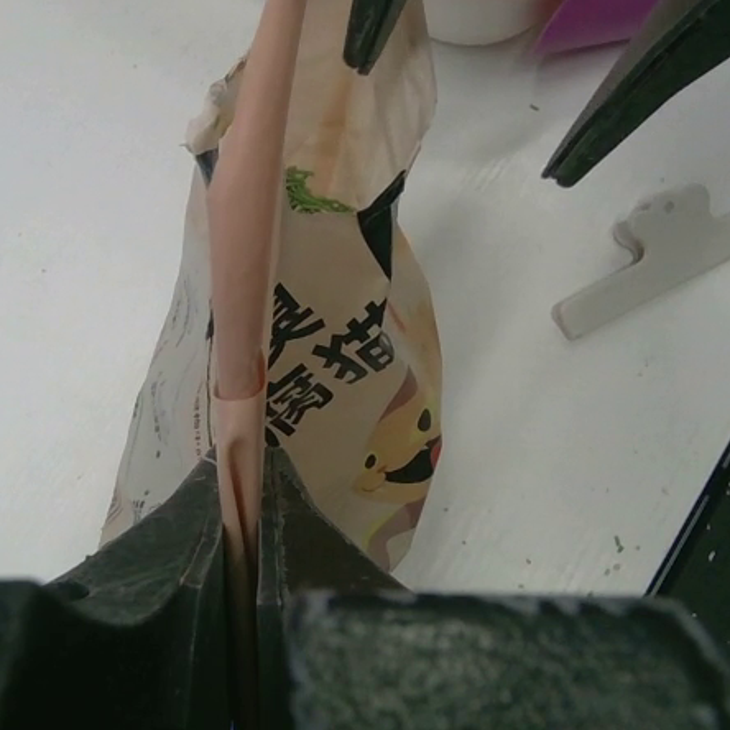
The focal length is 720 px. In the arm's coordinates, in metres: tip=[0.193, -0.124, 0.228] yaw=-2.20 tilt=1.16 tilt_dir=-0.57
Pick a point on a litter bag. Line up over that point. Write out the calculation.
Litter bag: pixel (346, 352)
Where the gripper would land: (256, 455)
Error right in the picture ~ 0.016 m
Error up in the picture ~ 0.039 m
Picture right, in the arm's axes = (cos(yaw), sin(yaw)) = (cos(-2.20), sin(-2.20)) = (-0.589, -0.808)
Picture up, in the arm's axes = (-sin(yaw), cos(yaw)) = (0.808, -0.589)
Move = error right * picture right + error up * picture up = 0.016 * (-0.589, -0.808) + 0.039 * (0.808, -0.589) = (0.022, -0.036) m
New position = tip + move = (0.193, -0.124) + (0.022, -0.036) = (0.215, -0.160) m
Distance to move = sqrt(0.022**2 + (-0.036)**2) = 0.042 m
Lined up before the move (within 0.02 m)? 0.042 >= 0.02, so no
